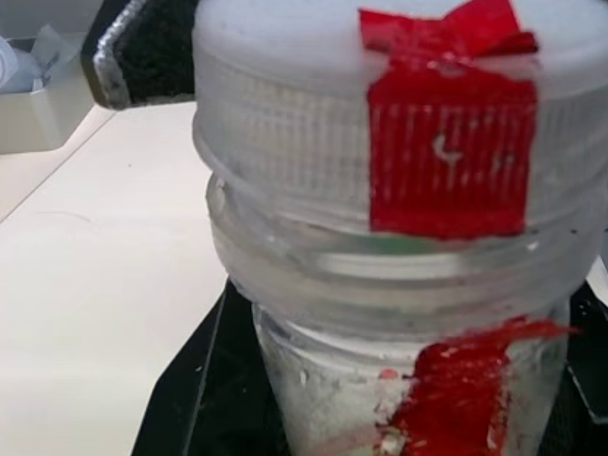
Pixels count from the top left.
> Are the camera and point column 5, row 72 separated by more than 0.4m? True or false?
True
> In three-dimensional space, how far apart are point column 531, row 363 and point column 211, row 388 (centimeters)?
3.2cm
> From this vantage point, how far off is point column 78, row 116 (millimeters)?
544mm
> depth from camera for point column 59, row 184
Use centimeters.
45.3cm
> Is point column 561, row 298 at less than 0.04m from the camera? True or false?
False
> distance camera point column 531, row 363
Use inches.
2.2in
